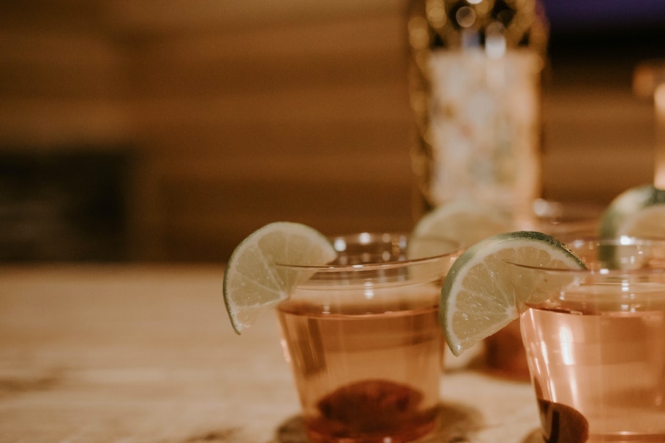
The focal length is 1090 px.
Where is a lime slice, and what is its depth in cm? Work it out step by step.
Position in the image: (491, 284)
Edges: (443, 331), (548, 235)
Apparent size = √((548 - 443)² + (331 - 235)²) = 142 px
Actual size ≈ 4.0 cm
Distance = focal length × actual size / apparent size = 1090 × 4.0 / 142 = 30.7 cm
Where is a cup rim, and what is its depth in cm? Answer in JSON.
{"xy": [641, 240], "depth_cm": 32.5}
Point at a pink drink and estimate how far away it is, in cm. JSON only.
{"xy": [367, 339], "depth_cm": 32.9}
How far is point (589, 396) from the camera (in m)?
0.303
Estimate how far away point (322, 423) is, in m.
0.335
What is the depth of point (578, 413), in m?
0.305
